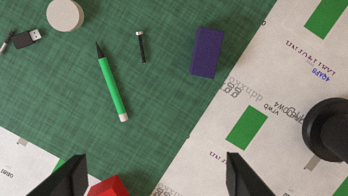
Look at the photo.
Is the pen inside 12 centimetres of the manipulator's finger tips?
A) No
B) Yes
=> A
For alignment with the block seen at (206, 52), is a rightward move of the end effector required?
A) Yes
B) No
=> A
How far must the fingertips go to be at the USB stick?
A) 34.3 centimetres
B) 20.5 centimetres
=> A
what depth is the block seen at (206, 52) at
A) 39.8 centimetres
B) 19.5 centimetres
=> A
I'm trying to aim at the bolt seen at (140, 45) — tell me the sideways and up/down shift.
A) left: 3.6 centimetres / down: 3.0 centimetres
B) right: 3.6 centimetres / up: 3.0 centimetres
C) right: 3.6 centimetres / down: 3.0 centimetres
D) left: 3.6 centimetres / up: 3.0 centimetres
=> D
